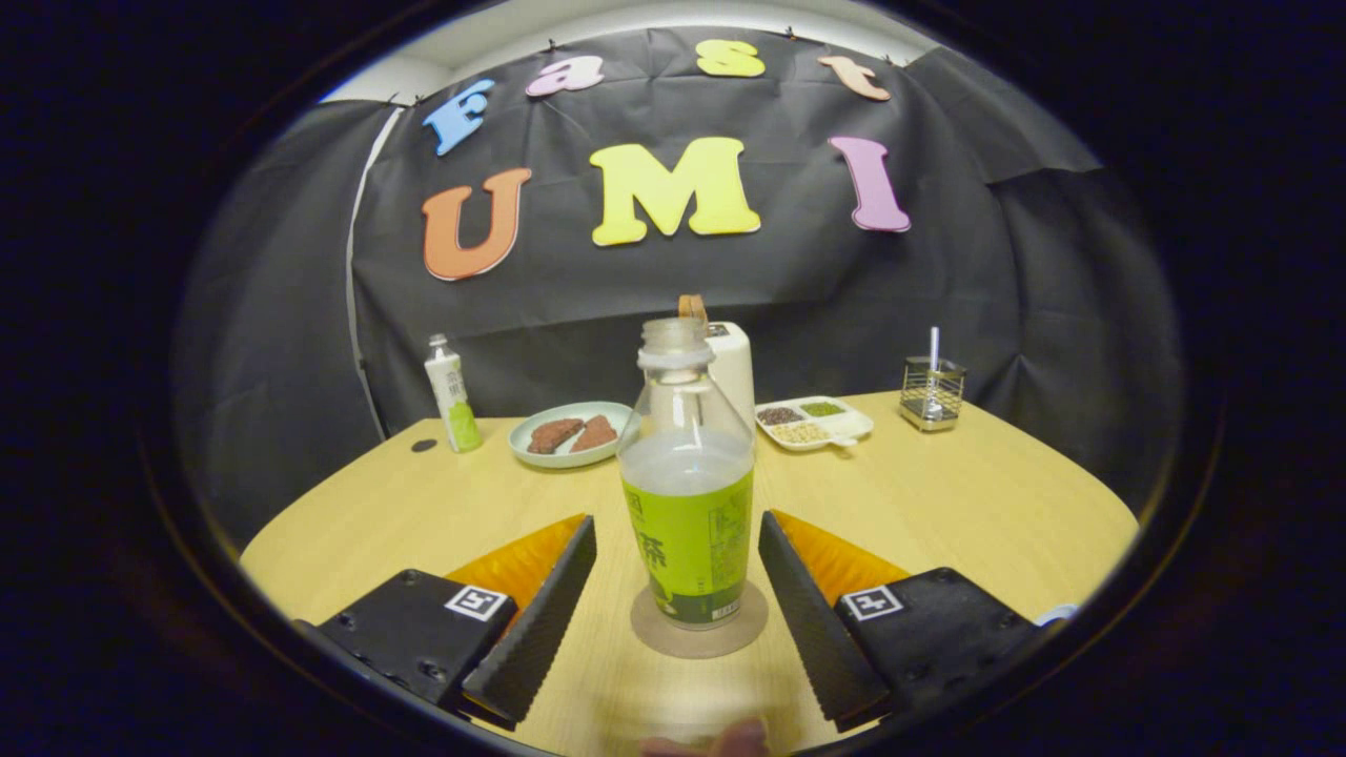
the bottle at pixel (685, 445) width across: 0.054 m.
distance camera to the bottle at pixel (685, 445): 0.127 m.
